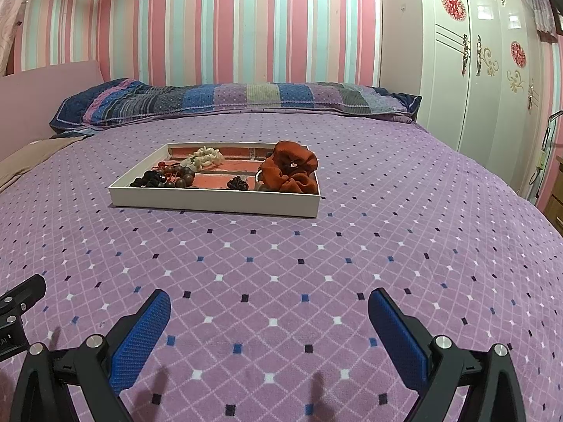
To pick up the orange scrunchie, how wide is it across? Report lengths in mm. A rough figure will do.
To grasp the orange scrunchie, the gripper must open about 80 millimetres.
